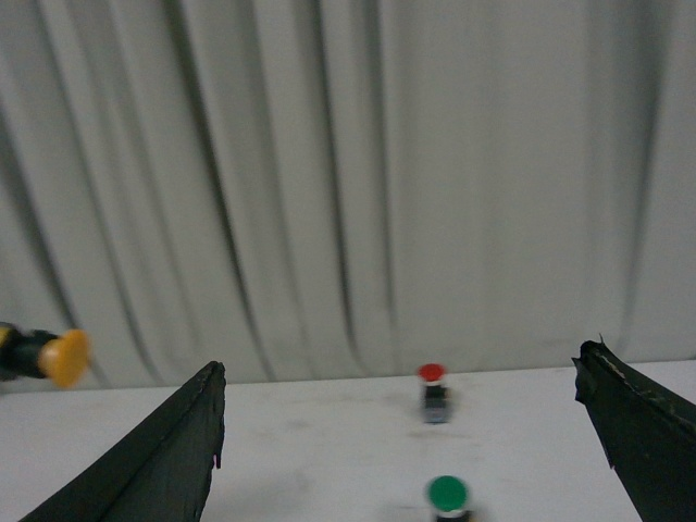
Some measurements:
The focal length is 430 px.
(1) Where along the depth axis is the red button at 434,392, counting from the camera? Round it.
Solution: 0.58 metres.
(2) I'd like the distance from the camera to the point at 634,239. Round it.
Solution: 0.58 metres.
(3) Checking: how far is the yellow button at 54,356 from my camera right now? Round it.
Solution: 0.28 metres.
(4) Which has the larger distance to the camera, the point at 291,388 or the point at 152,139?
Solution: The point at 291,388.
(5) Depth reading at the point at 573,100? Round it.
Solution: 0.52 metres.
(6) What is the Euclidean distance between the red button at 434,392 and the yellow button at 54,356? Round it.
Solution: 0.44 metres.
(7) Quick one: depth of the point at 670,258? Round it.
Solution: 0.57 metres.
